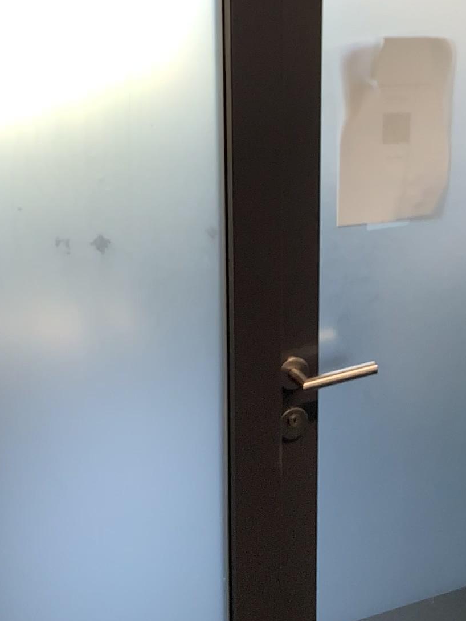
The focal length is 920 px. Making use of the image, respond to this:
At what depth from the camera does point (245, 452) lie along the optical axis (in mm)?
1451

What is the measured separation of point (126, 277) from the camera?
4.30ft

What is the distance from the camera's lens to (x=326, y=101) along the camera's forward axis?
1.38 m

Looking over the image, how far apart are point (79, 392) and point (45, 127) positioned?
38 centimetres

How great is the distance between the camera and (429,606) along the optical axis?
2478 mm

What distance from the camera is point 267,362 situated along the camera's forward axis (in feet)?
4.69

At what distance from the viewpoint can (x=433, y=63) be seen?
1.40m

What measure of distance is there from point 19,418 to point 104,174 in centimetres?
36

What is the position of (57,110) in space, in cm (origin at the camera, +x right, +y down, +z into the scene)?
(-23, -26, 121)

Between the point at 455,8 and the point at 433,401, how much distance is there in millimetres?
670

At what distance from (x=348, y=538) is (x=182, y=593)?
12.2 inches

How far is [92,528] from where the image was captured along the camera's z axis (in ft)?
4.64

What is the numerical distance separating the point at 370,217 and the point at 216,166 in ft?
0.97

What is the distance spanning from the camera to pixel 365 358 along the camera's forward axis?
4.98 ft

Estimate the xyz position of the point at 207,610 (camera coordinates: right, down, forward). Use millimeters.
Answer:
(-39, 483, 1552)

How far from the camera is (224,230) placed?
4.32 ft

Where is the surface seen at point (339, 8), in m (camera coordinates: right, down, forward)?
(0.16, -0.45, 1.33)
